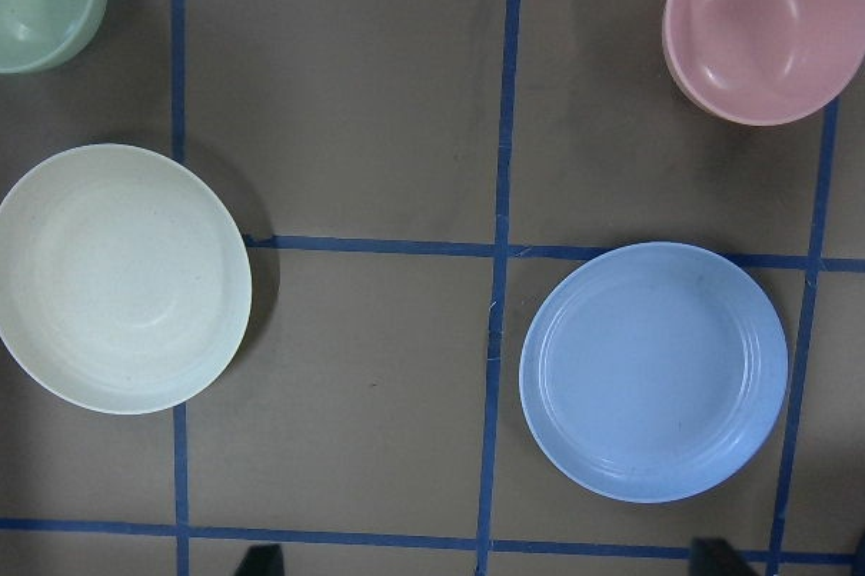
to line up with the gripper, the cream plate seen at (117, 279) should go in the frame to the right.
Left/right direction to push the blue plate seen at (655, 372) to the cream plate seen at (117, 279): left.
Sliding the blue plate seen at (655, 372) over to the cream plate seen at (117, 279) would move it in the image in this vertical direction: up.
